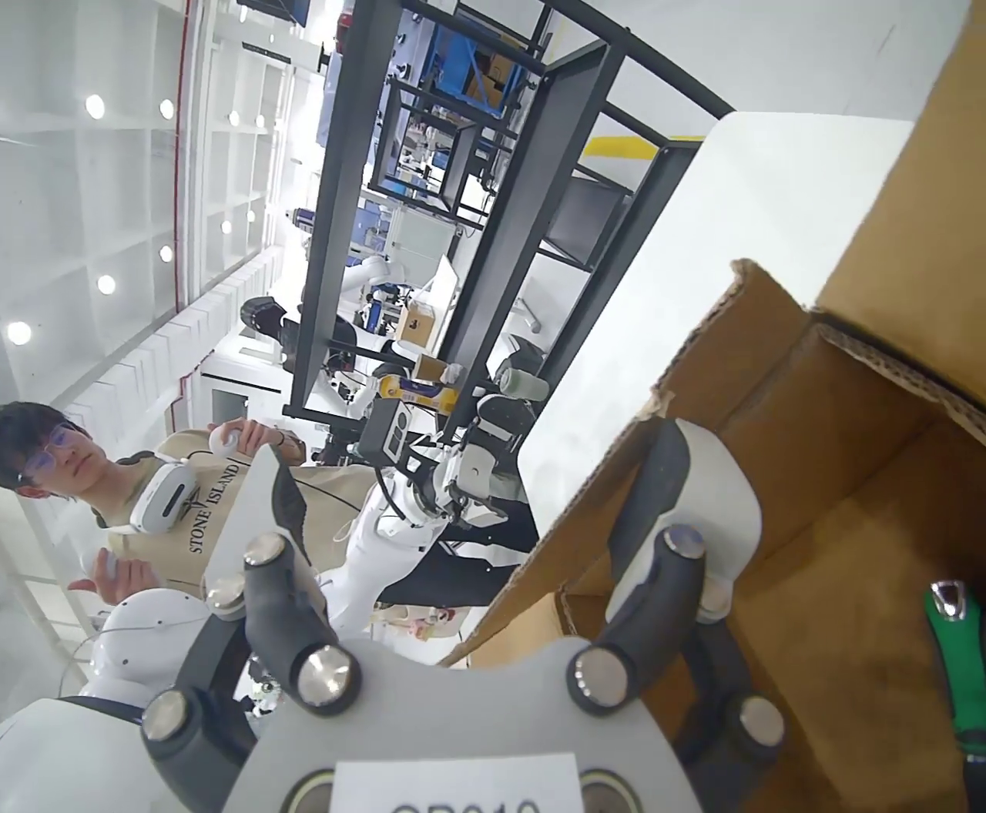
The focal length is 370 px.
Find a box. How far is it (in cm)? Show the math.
Position in the image: (416, 322)
Edge pixels: (409, 341), (422, 304)
Size in pixels = sqrt((422 - 409)**2 + (341 - 304)**2) = 39 px
Actual size ~ 18.4 cm
Distance = focal length * actual size / size in pixels = 370 * 18.4 / 39 = 174.6 cm
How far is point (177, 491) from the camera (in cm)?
75.1
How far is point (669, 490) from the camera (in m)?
0.081
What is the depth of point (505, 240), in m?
0.765
